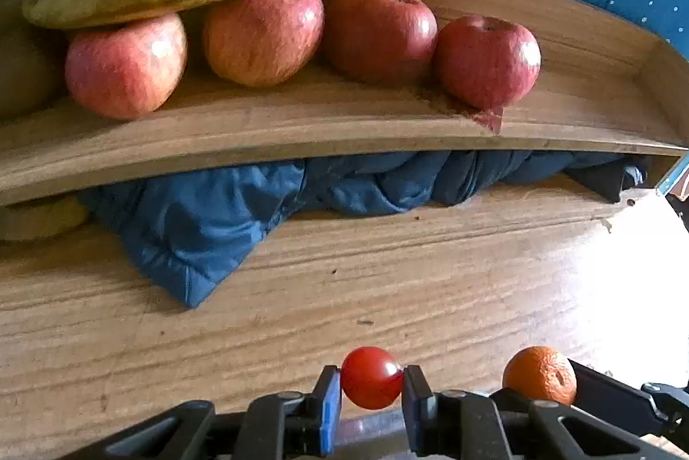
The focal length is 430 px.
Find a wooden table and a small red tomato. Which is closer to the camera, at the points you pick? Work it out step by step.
Wooden table: at (81, 335), depth ≈ 18.7 cm
Small red tomato: at (370, 377), depth ≈ 13.6 cm
Comparison: 13.6 < 18.7
Closer to the camera: small red tomato
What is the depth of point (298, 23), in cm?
18.1
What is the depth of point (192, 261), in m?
0.212
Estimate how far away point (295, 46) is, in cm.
18.9
